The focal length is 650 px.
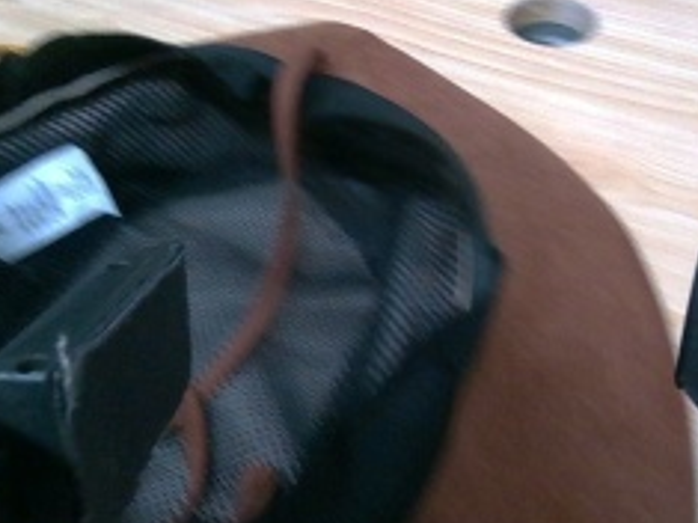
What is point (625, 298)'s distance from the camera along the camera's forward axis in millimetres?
226

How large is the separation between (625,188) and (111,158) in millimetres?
210

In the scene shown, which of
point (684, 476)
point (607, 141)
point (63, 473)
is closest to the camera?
point (63, 473)

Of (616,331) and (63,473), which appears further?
(616,331)

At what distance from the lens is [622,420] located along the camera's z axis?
0.657 ft

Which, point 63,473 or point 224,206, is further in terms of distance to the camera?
point 224,206

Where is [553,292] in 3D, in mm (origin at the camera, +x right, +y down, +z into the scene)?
(72, 11, 225)

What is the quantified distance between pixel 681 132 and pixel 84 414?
0.30 meters

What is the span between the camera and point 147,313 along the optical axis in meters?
0.08

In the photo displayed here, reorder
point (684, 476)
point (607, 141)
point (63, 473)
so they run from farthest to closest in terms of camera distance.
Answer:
point (607, 141), point (684, 476), point (63, 473)

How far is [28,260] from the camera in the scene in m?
0.24

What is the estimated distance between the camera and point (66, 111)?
227 millimetres

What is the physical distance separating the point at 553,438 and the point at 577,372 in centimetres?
2.4

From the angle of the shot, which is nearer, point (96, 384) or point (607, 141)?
point (96, 384)

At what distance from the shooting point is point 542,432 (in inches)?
7.82

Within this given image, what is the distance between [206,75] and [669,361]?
0.19 metres

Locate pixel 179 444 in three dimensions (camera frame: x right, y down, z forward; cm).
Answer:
(-5.4, 5.9, 20.9)

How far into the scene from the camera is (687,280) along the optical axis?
0.24 meters

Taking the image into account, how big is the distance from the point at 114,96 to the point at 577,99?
0.21 meters

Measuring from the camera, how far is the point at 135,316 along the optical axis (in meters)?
0.08

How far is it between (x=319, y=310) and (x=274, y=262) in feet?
0.08

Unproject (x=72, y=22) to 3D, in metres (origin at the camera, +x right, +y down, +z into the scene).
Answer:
(-0.170, -0.147, 0.399)

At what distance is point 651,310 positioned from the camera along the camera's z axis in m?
0.23
